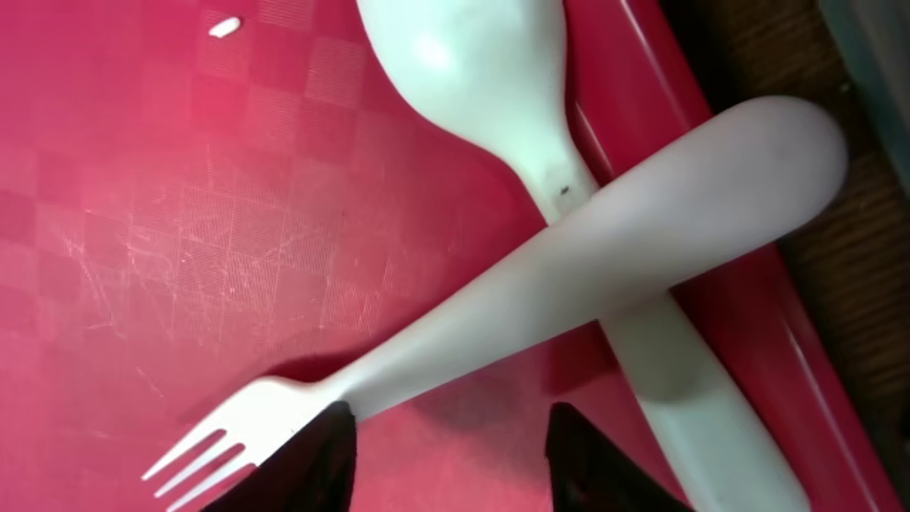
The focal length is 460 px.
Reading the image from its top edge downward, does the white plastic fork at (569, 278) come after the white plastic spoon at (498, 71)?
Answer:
yes
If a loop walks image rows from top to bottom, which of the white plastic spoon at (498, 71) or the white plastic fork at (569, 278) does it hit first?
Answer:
the white plastic spoon
